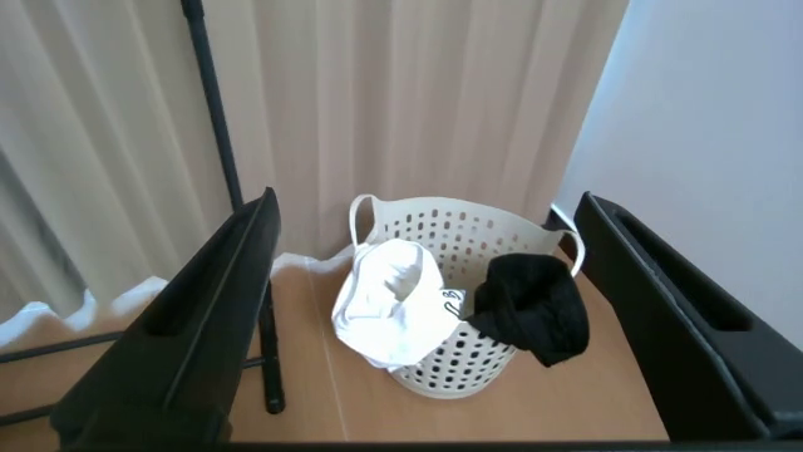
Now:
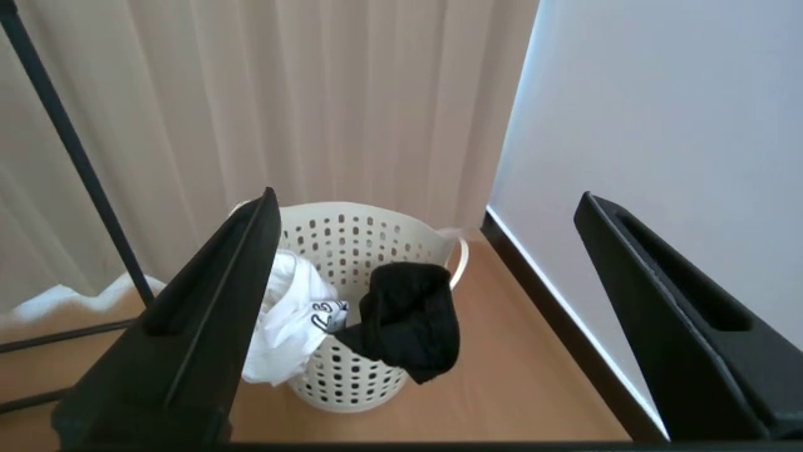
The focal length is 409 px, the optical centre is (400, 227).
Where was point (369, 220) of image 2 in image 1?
[462, 215]
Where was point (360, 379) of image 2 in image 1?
[474, 365]
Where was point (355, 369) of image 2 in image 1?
[474, 355]
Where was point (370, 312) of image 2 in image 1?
[499, 299]
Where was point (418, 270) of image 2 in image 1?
[534, 261]
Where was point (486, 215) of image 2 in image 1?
[550, 212]
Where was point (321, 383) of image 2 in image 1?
[435, 369]
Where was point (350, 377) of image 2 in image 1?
[466, 363]
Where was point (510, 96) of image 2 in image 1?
[588, 96]
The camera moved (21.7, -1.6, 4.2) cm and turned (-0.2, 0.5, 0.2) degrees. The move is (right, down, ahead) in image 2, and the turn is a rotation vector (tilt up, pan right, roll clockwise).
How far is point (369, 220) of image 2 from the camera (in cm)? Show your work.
In image 1: (462, 215)
Lens distortion: small
Corrected for the turn = (462, 215) rotated by (0.2, -0.5, -0.2) degrees = (458, 213)
Parallax in x = 458 - 369 = 89 px
Pixels from centre = 458 - 400 = 58 px
Depth = (focal length * move right - pixels from centre * move ahead) / parallax = (409 * 21.7 - 58 * 4.2) / 89 = (8875.3 - 243.6) / 89 = 8631.7 / 89 = 97.0 cm
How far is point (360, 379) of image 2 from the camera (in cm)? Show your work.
In image 1: (474, 365)
Lens distortion: small
Corrected for the turn = (474, 365) rotated by (0.2, -0.5, -0.2) degrees = (471, 363)
Parallax in x = 471 - 360 = 111 px
Pixels from centre = 471 - 400 = 71 px
Depth = (focal length * move right - pixels from centre * move ahead) / parallax = (409 * 21.7 - 71 * 4.2) / 111 = (8875.3 - 298.2) / 111 = 8577.1 / 111 = 77.3 cm
